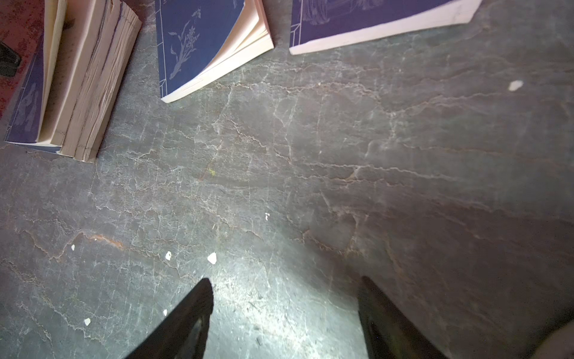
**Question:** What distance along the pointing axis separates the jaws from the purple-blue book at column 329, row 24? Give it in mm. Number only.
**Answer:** 142

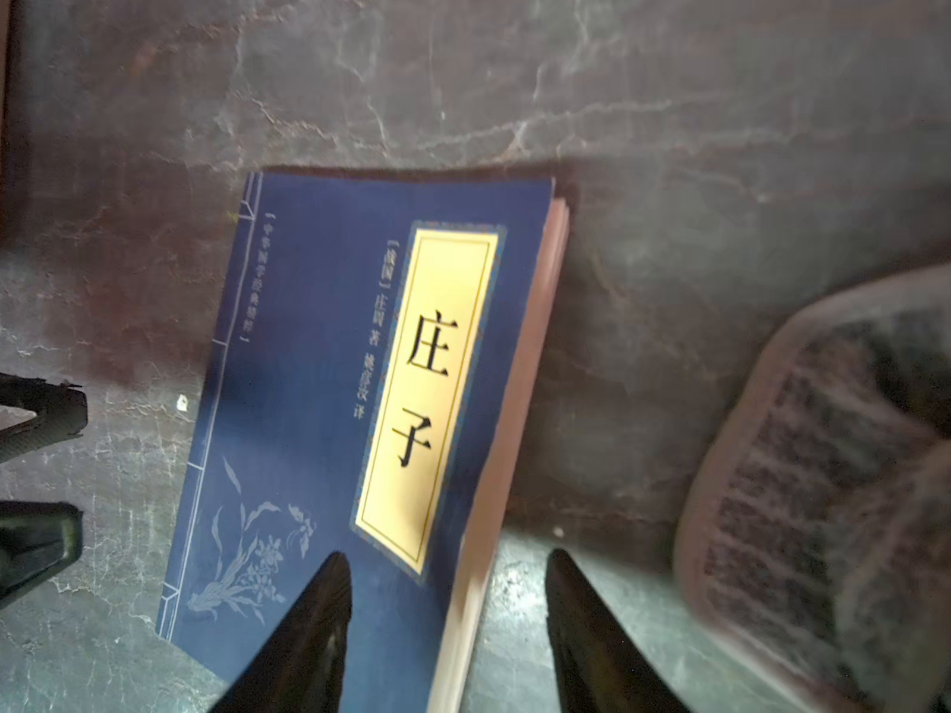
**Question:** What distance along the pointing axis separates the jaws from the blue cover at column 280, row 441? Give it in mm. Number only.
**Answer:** 60

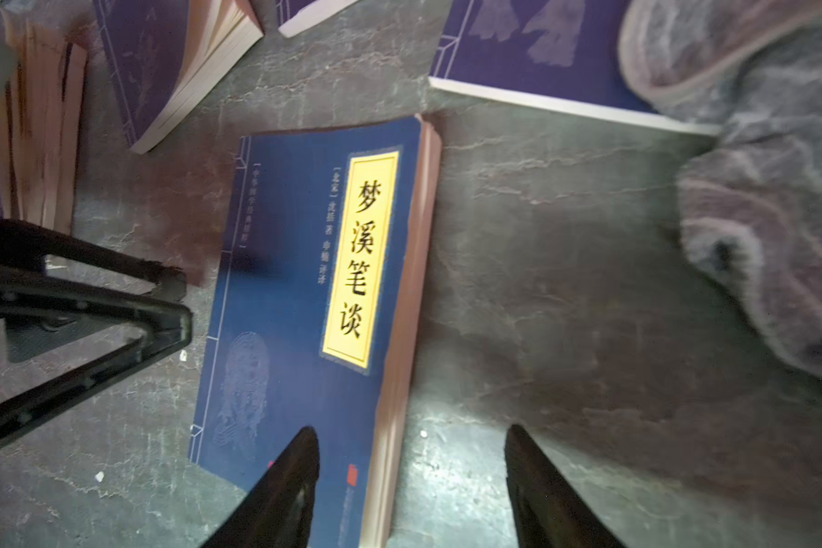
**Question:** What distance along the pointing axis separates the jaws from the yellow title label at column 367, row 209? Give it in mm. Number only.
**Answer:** 86

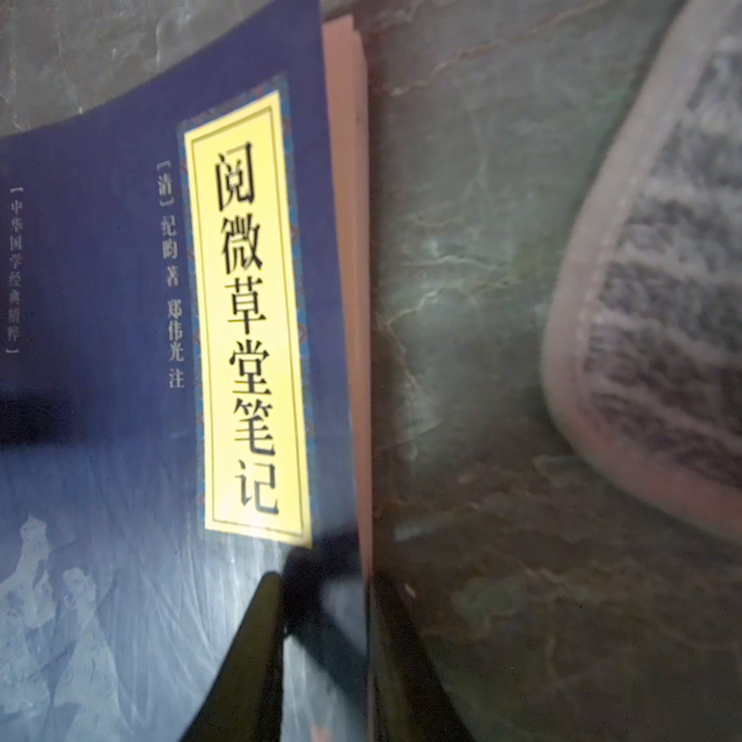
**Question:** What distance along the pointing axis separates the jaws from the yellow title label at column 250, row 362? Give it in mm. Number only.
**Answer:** 23

